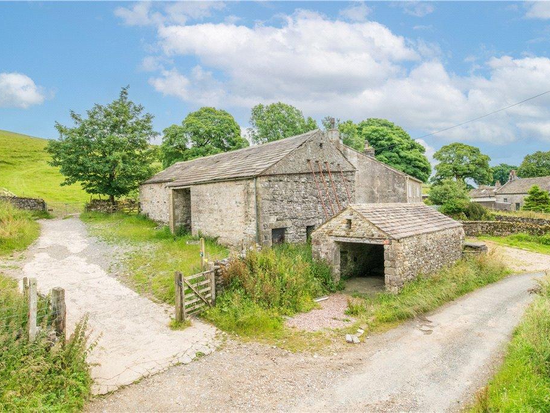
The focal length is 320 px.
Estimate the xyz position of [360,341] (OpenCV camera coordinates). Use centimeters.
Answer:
(203, 320, 771)

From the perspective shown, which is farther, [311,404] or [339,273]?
[339,273]

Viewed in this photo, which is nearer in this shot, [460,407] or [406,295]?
[460,407]

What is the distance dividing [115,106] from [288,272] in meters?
23.8

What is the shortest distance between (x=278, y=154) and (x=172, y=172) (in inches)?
485

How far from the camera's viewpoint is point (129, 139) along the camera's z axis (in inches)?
1060

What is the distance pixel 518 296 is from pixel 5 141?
249ft

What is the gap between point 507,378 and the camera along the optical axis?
19.1 feet

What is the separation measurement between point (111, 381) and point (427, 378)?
19.2 feet

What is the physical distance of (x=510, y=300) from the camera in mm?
10517

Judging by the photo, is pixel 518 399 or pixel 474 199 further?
pixel 474 199

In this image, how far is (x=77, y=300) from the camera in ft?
32.0

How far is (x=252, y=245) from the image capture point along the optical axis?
14118 mm

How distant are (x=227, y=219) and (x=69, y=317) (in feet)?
26.9

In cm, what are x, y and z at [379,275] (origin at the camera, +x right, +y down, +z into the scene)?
(446, 297, 1393)

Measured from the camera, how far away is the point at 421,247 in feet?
37.4

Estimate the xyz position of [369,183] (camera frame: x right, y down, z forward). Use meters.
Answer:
(7.75, -1.91, 26.68)

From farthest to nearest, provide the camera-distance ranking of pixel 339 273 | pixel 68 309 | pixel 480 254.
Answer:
pixel 480 254 → pixel 339 273 → pixel 68 309

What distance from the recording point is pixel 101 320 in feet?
27.6

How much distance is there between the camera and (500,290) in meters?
11.8

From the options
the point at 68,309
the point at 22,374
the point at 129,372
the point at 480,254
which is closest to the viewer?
the point at 22,374

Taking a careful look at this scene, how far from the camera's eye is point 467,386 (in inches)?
231

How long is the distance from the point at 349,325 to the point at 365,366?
6.44ft
